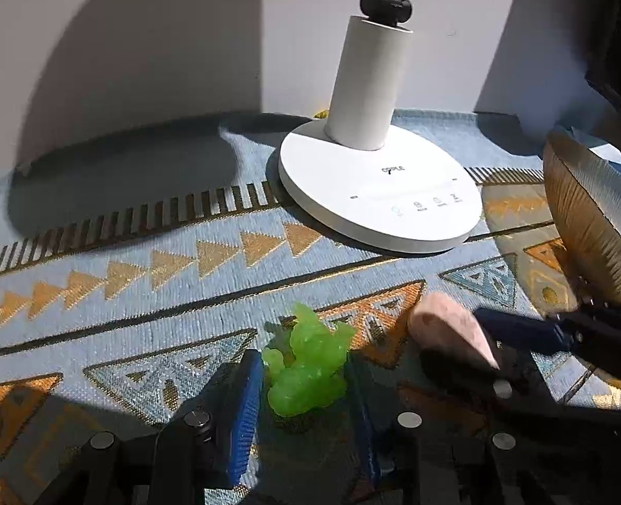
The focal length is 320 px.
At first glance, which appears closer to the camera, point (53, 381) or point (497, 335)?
point (53, 381)

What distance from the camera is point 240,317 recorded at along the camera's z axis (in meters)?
0.144

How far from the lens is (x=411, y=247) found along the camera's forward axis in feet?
0.586

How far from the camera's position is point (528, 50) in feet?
0.925

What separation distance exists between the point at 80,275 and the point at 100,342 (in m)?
0.047

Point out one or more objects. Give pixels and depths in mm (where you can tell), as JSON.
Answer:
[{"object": "block", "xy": [453, 335], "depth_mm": 134}, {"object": "ribbed amber bowl", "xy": [606, 231]}]

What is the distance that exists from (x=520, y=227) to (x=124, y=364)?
0.983 ft

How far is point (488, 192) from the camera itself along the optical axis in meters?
0.261

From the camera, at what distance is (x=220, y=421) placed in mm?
75

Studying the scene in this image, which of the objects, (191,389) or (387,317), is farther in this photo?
(387,317)

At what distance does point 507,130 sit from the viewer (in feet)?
1.192

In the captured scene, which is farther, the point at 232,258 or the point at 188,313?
the point at 232,258

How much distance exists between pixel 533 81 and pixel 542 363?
1.319 ft

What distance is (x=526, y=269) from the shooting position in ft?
0.653

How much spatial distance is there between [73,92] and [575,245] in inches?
15.79

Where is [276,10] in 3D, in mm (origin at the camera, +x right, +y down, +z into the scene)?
(-25, -191, 198)

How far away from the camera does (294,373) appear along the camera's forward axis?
11.4 cm

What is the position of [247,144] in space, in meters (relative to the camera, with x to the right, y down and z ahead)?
(-0.051, -0.089, 0.248)
